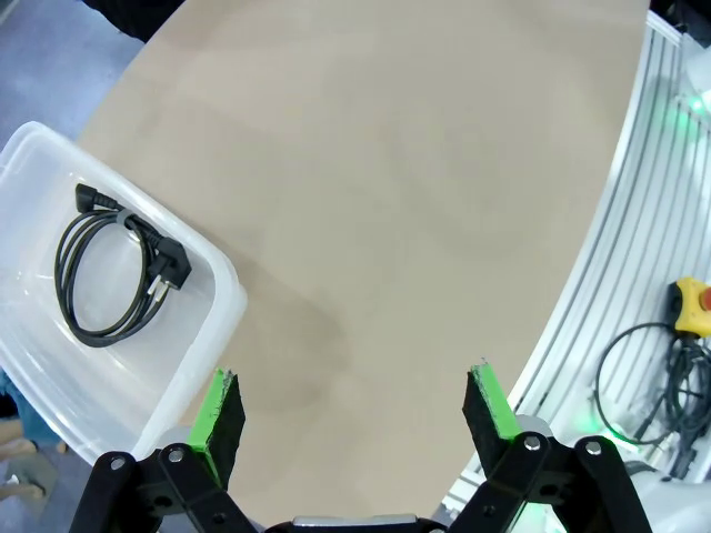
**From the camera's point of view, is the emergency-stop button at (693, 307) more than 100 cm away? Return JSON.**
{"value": false}

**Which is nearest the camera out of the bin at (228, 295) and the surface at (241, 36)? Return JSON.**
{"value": "bin at (228, 295)"}

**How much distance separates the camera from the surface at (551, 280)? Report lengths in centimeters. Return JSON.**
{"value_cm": 37.2}

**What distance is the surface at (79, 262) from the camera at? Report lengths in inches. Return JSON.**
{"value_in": 14.7}

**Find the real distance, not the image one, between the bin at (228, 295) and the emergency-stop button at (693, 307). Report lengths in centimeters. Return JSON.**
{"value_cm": 61.1}

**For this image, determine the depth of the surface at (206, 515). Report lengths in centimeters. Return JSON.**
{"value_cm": 7.2}

